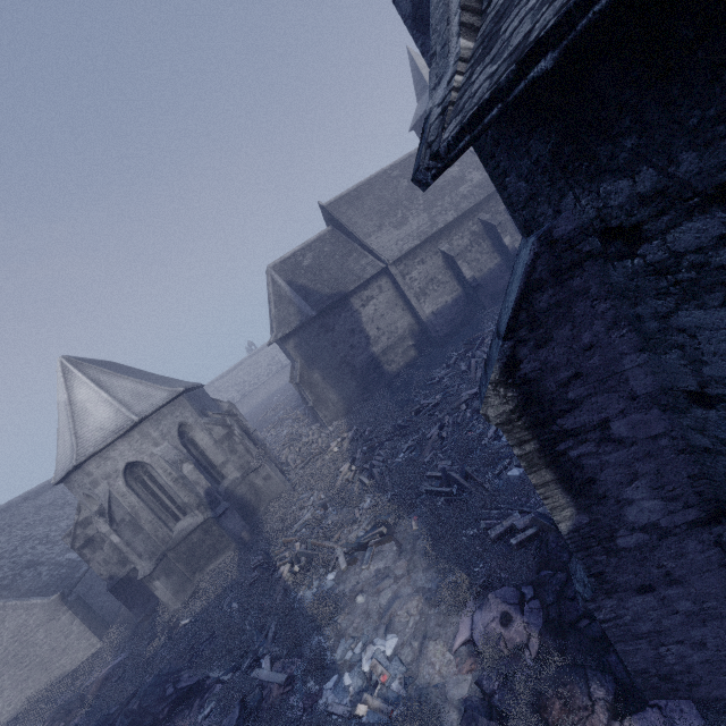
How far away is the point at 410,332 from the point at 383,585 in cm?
1848

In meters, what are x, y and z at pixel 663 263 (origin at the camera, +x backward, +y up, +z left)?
(-2.58, 0.70, -2.13)

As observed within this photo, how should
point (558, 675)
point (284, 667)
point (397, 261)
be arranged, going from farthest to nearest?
1. point (397, 261)
2. point (284, 667)
3. point (558, 675)

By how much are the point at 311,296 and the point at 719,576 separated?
73.8 feet

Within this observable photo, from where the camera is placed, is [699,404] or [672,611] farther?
[672,611]

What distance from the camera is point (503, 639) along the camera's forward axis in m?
6.34

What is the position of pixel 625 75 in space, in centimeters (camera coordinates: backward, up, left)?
(-212, 168, -154)

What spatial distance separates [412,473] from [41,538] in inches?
1002

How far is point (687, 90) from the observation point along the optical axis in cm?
196

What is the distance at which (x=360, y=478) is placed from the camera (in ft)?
49.5

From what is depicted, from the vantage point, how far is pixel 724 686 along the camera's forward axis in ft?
13.8

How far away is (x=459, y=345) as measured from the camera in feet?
74.0

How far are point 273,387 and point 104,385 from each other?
56.4 meters

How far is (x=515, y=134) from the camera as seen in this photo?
285 centimetres

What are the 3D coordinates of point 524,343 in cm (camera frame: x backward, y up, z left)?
(-334, 18, -149)

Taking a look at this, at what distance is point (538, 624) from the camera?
20.1ft

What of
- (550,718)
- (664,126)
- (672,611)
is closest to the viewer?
(664,126)

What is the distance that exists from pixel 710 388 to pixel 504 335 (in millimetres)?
1582

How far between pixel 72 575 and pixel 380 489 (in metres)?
18.8

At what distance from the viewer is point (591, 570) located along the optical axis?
405 cm

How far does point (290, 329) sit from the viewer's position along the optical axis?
23.8 metres

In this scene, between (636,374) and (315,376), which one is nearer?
(636,374)

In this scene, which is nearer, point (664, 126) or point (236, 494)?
point (664, 126)
